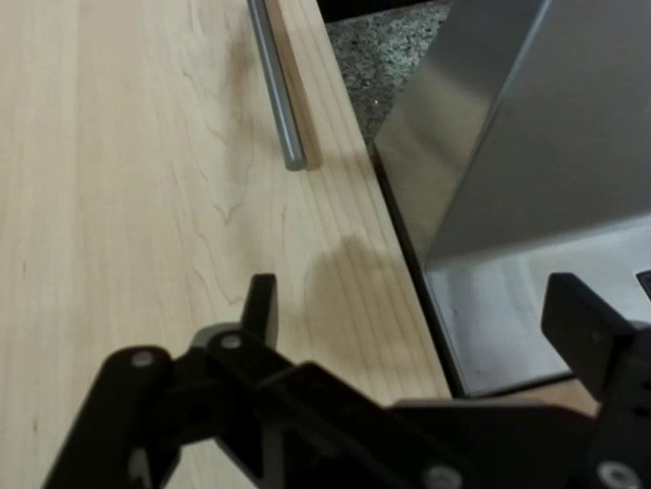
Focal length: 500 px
### What depth would a depth sensor at the camera report for the range hood near (563, 169)?
0.224 metres.

### distance camera pixel (120, 238)
0.273 metres.

### I need the actual distance from pixel (6, 261) to the range hood near (563, 169), not the on-screen one.
0.289 metres.

